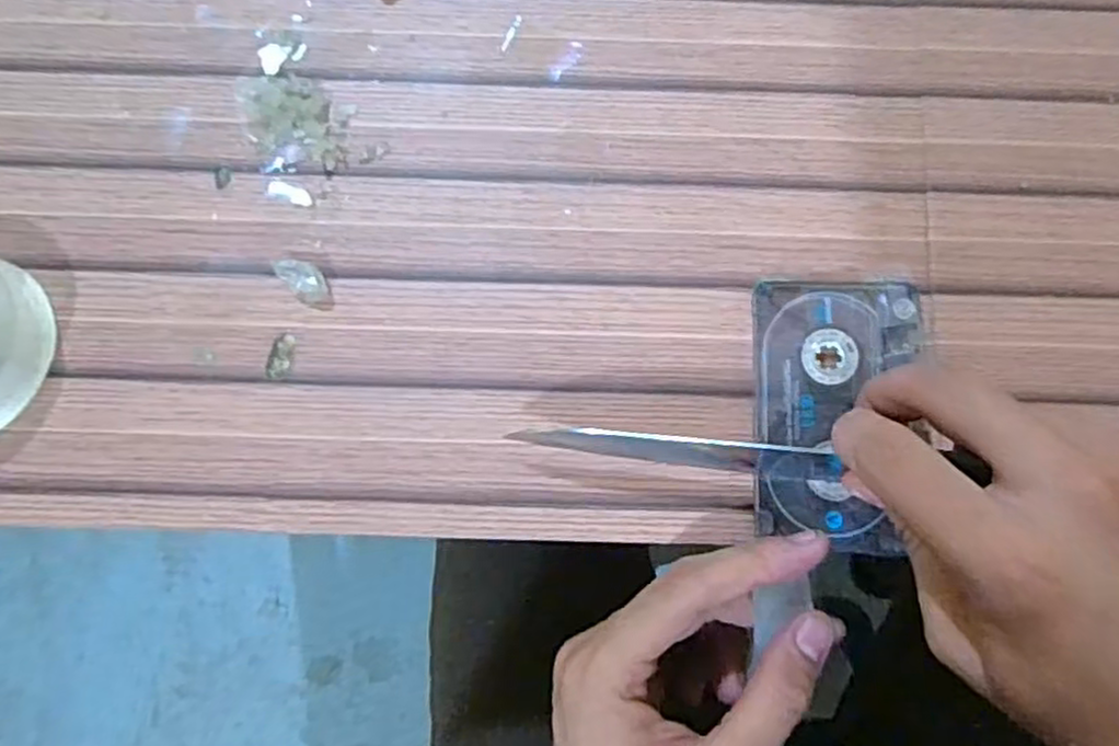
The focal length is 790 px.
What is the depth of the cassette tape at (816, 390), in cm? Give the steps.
Endpoints: (844, 283), (844, 553)
True size ≈ 10.0 cm
Size in the image = 553 - 283 = 270 px
Distance = focal length · true size / size in the image = 790 · 10.0 / 270 = 29.3 cm
